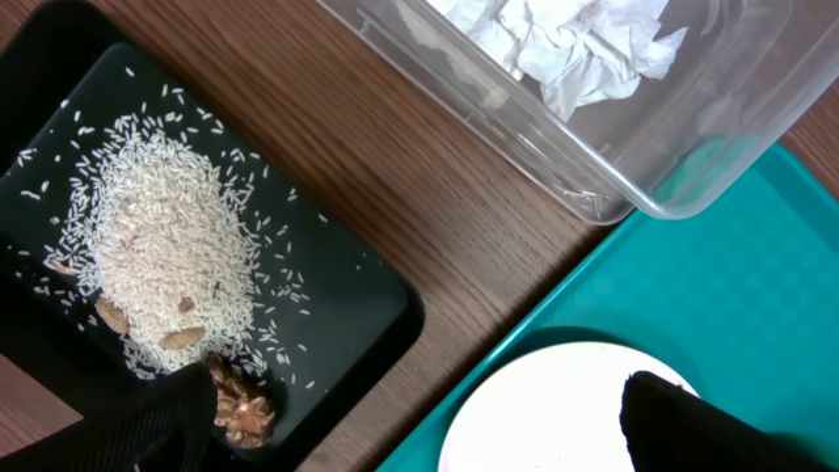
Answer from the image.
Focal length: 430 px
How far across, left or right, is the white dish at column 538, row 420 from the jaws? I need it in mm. 81 millimeters to the right
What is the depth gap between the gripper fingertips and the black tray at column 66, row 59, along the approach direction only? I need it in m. 0.200 meters
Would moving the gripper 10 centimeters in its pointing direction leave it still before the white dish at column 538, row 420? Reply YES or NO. YES
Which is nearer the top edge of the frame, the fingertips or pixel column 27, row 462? the fingertips
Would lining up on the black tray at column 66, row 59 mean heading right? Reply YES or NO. NO
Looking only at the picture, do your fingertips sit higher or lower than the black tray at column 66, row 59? lower
